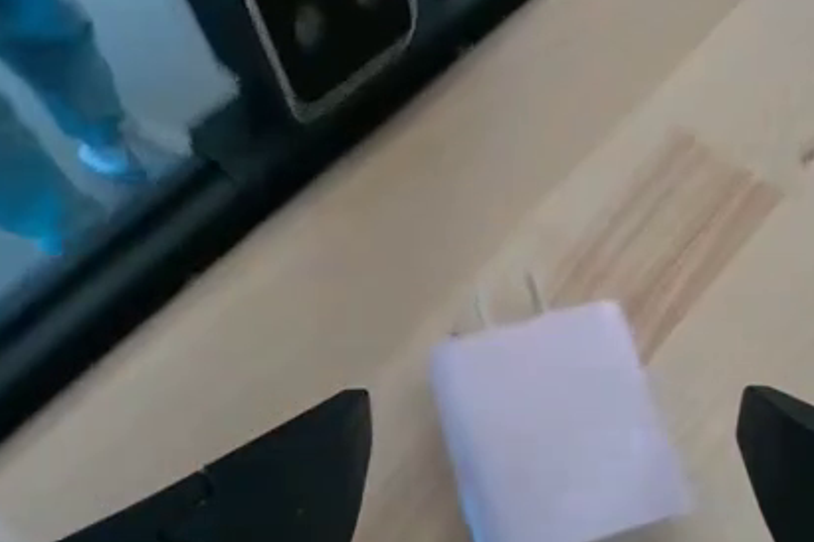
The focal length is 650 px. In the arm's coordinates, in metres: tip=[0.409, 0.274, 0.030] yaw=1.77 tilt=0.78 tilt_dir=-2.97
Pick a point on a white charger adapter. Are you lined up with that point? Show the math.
White charger adapter: pixel (553, 430)
Going straight down, the gripper lands at: (558, 433)
Gap right in the picture ≈ -0.001 m
Gap up in the picture ≈ 0.001 m
Picture right, in the arm's axes = (cos(yaw), sin(yaw)) = (cos(1.77), sin(1.77)) = (-0.198, 0.980)
Picture up, in the arm's axes = (-sin(yaw), cos(yaw)) = (-0.980, -0.198)
Move = gap right × picture right + gap up × picture up = -0.001 × (-0.198, 0.980) + 0.001 × (-0.980, -0.198) = (-0.001, -0.001) m
New position = tip + move = (0.409, 0.274) + (-0.001, -0.001) = (0.408, 0.273) m
Distance to move = √((-0.001)² + (-0.001)²) = 0.001 m
Lined up (within 0.02 m)? 0.001 < 0.02, so yes
